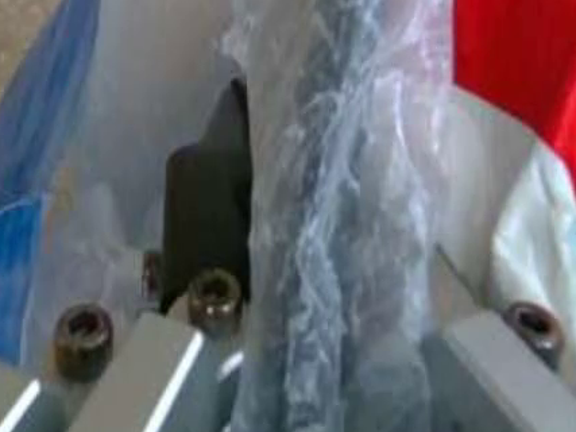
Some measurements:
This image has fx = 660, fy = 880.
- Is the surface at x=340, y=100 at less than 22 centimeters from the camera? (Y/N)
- Y
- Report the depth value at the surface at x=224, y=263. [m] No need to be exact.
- 0.11 meters
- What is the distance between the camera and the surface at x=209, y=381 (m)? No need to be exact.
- 0.09 meters
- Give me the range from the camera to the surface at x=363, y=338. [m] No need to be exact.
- 0.10 meters
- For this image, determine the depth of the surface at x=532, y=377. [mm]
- 87 millimeters
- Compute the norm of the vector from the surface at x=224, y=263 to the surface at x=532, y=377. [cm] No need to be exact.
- 5 centimeters
